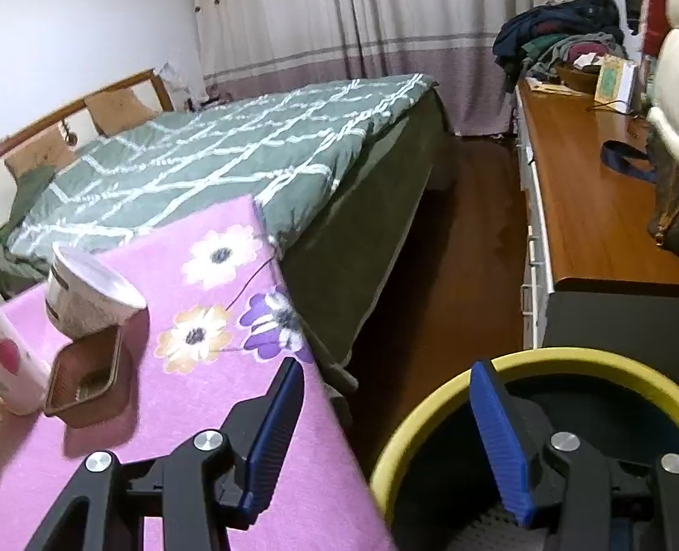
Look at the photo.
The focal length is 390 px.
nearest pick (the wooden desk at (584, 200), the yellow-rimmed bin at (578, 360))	yellow-rimmed bin
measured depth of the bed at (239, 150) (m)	1.30
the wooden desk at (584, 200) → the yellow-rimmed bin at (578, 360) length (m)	0.53
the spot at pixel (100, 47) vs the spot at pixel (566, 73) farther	spot at pixel (100, 47)
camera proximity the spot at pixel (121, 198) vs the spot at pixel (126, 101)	spot at pixel (121, 198)
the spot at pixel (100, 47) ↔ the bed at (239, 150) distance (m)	1.98
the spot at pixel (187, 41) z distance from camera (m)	2.75
